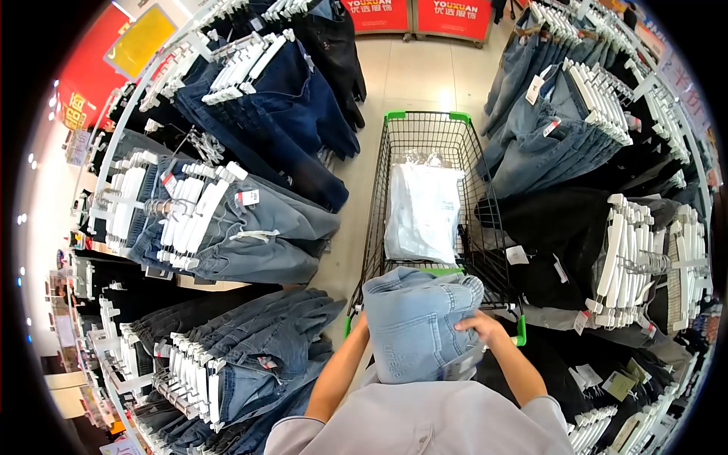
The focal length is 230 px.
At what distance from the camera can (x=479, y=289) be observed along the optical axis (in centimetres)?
42.1

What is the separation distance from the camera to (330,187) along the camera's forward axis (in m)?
1.371

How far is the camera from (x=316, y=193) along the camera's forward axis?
1389 millimetres

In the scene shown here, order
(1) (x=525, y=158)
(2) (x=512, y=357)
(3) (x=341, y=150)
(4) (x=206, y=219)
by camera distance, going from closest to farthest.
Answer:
1. (2) (x=512, y=357)
2. (4) (x=206, y=219)
3. (1) (x=525, y=158)
4. (3) (x=341, y=150)

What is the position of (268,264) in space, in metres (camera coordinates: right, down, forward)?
(-0.467, 0.094, 0.938)

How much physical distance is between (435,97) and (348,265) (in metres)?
1.540

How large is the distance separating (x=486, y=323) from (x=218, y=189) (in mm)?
697

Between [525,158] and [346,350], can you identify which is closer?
[346,350]

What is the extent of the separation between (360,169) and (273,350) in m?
1.365

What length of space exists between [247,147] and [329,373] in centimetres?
93.2

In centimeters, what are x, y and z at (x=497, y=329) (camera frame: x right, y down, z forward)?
(27.8, 19.7, 44.6)

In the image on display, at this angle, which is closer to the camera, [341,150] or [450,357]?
[450,357]

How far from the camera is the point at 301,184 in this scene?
134.4 cm

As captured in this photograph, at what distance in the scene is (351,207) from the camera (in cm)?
158.4

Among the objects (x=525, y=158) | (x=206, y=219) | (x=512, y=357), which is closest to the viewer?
(x=512, y=357)

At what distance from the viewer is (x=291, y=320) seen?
0.819 meters

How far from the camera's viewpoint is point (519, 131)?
74.3cm

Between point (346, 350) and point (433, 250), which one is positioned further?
point (433, 250)

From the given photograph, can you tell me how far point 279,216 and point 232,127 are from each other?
0.416m

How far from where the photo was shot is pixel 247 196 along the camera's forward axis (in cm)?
65.0

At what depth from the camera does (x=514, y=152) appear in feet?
2.794

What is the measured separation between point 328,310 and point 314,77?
3.722ft

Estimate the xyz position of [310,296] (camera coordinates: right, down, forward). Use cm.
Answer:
(-36.5, 30.5, 124.8)
